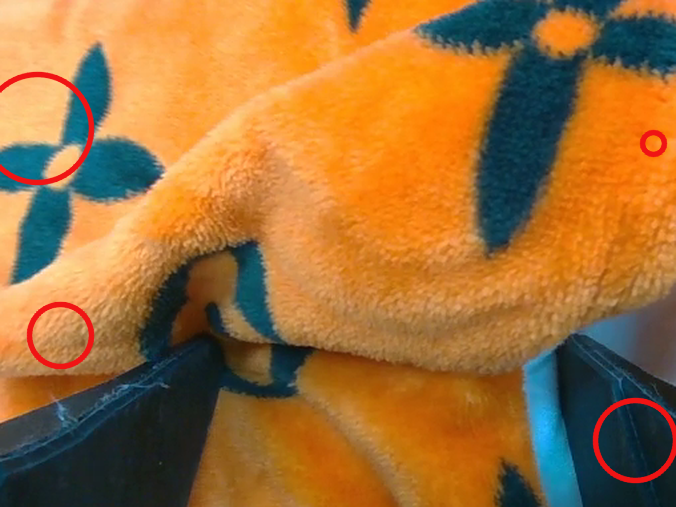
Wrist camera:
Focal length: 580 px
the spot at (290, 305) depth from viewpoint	113 mm
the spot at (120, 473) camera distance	101 mm
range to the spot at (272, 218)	109 mm
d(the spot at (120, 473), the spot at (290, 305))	41 mm
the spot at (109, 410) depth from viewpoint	99 mm
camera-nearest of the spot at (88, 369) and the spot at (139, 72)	the spot at (88, 369)
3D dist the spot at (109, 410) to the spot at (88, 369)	33 mm
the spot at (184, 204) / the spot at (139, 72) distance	67 mm
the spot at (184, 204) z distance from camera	109 mm
